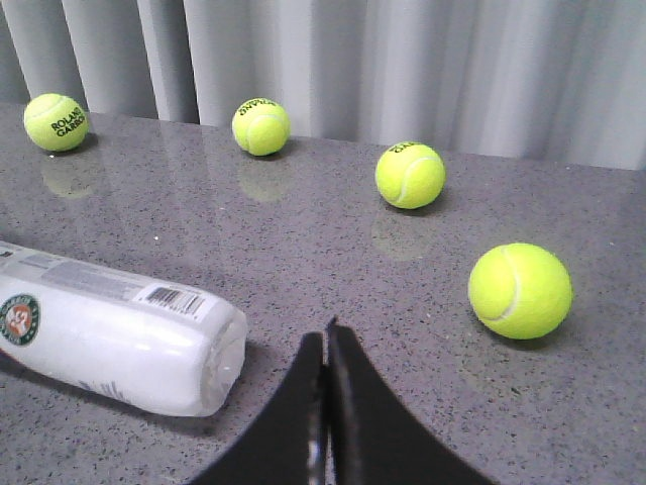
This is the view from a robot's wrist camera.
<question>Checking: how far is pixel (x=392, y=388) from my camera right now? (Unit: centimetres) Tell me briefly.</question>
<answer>From the lens, pixel (x=392, y=388) is about 31 cm away.</answer>
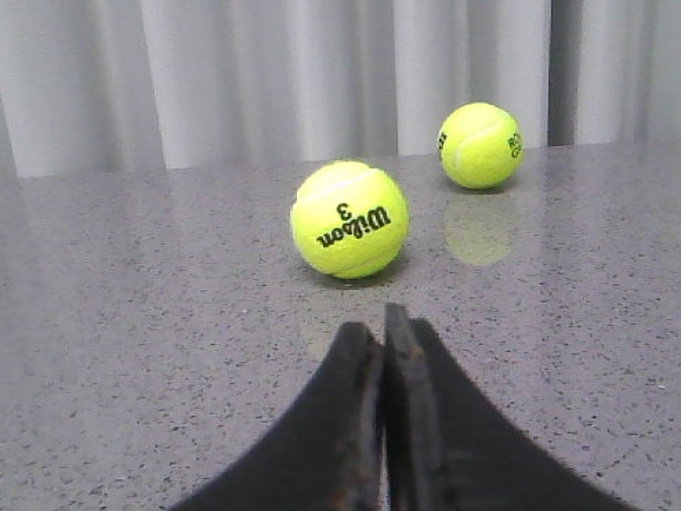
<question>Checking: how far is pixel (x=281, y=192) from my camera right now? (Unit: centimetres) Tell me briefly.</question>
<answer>From the lens, pixel (x=281, y=192) is about 56 cm away.</answer>
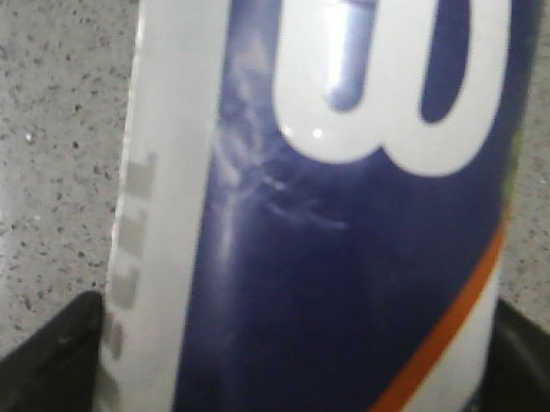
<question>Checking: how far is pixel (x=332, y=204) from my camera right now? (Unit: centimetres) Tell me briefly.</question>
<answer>From the lens, pixel (x=332, y=204) is about 8 cm away.</answer>
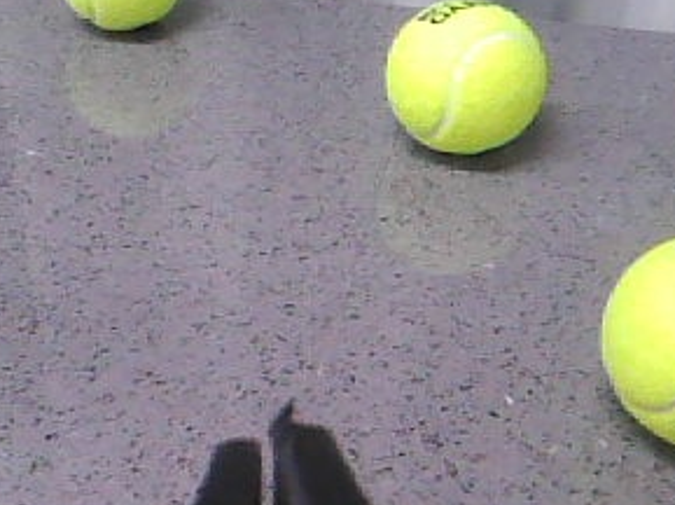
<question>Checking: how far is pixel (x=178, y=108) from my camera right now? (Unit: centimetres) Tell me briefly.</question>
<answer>From the lens, pixel (x=178, y=108) is about 53 cm away.</answer>
